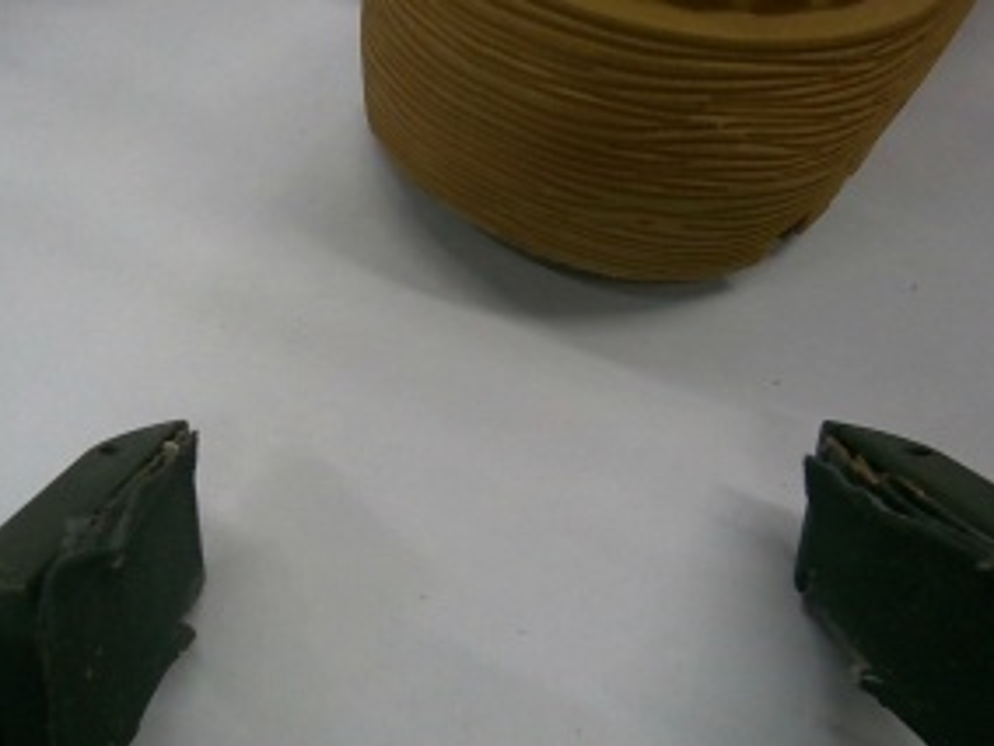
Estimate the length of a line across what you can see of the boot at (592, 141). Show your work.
Physical size ≈ 7.4 cm
Edge pixels: (383, 141), (876, 141)
Size in the image = 876 - 383 = 493 px
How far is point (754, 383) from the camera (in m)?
0.117
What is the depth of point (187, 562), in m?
0.084
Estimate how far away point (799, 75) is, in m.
0.091
